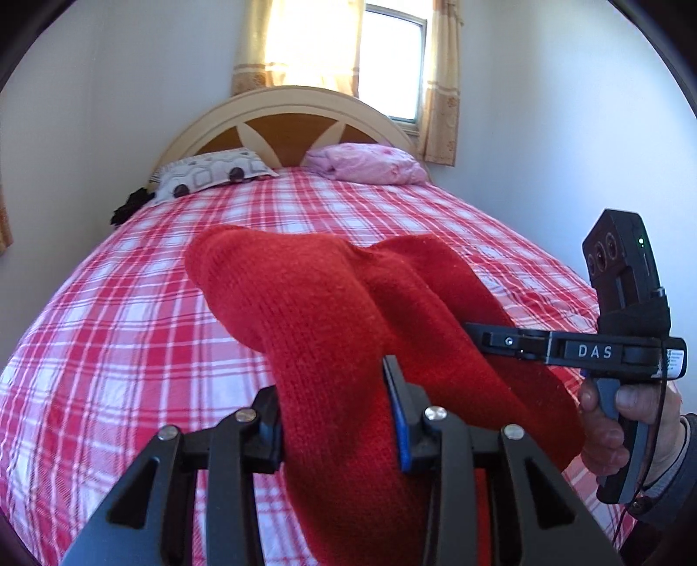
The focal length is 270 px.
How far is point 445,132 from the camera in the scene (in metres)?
1.510

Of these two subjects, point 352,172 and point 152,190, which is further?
point 152,190

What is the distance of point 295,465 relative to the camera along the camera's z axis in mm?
71

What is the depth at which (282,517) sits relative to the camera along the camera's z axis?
163 millimetres

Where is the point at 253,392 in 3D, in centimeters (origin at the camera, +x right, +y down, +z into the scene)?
(-9.7, 10.6, 27.2)

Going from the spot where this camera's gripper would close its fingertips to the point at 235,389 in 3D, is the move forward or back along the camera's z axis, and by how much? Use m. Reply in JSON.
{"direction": "forward", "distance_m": 0.142}

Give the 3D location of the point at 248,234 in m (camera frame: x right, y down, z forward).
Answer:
(-0.052, -0.036, 0.141)

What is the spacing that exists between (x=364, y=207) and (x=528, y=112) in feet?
5.571

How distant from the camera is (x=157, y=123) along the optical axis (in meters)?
1.133

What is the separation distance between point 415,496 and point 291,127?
1744 millimetres

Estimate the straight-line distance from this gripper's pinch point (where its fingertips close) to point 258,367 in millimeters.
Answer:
203

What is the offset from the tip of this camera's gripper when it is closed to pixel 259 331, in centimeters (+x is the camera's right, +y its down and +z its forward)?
(-3.1, -2.1, -3.1)

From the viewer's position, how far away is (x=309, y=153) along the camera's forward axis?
1406 mm

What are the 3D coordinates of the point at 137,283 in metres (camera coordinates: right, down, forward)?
(-0.412, -0.028, 0.424)

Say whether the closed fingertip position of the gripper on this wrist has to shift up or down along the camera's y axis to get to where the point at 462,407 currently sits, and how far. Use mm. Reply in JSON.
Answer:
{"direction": "down", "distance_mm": 21}

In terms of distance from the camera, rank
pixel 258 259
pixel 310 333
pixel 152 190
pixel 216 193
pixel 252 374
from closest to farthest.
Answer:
pixel 310 333
pixel 258 259
pixel 252 374
pixel 216 193
pixel 152 190

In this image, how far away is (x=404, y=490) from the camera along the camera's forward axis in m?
0.066

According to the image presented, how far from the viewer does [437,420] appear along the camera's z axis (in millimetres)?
74

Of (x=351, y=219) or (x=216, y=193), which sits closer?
(x=351, y=219)

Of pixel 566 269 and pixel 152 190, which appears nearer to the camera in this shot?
pixel 566 269

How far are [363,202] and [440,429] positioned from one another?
0.917 metres

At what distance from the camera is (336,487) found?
6.7 centimetres

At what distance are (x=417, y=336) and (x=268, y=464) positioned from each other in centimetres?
10.8

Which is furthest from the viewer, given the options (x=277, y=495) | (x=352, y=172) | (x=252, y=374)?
(x=352, y=172)

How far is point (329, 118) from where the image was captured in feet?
4.535

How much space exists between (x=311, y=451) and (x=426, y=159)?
6.330ft

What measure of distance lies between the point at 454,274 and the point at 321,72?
1758 mm
